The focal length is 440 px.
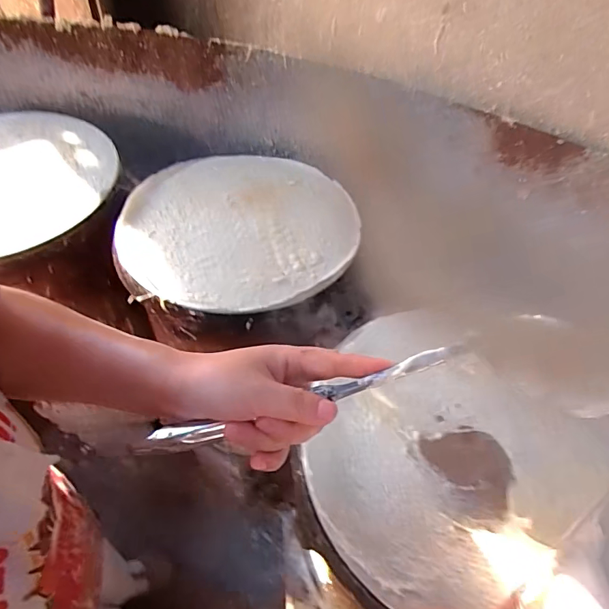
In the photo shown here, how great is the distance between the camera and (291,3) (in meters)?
0.890

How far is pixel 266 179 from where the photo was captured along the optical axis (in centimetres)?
75.7

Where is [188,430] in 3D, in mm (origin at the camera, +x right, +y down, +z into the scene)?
(-81, 87, 305)

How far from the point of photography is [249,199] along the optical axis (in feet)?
2.350

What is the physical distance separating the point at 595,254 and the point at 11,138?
3.365 ft

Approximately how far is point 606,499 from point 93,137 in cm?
92.0

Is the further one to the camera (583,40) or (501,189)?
(501,189)

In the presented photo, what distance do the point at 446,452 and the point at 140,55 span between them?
0.856m

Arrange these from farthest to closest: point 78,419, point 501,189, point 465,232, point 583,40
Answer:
point 78,419
point 465,232
point 501,189
point 583,40

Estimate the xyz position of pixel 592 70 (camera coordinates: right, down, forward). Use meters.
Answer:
(0.410, -0.334, 0.627)

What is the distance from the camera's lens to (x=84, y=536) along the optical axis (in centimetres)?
64.2

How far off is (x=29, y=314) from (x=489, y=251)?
2.511ft

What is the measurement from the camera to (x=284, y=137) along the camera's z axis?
877 millimetres

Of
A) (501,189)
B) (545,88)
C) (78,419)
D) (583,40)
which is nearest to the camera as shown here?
(583,40)

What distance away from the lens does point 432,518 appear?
447 millimetres

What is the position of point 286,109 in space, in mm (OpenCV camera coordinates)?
(-34, -372, 838)

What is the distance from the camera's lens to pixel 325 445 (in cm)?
49.1

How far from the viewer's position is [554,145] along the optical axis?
67.0 centimetres

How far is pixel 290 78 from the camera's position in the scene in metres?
0.787

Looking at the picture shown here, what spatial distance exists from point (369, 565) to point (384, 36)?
85.6cm

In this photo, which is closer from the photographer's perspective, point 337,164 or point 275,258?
point 275,258

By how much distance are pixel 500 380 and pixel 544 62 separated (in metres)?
0.493

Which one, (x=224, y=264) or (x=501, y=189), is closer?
(x=224, y=264)
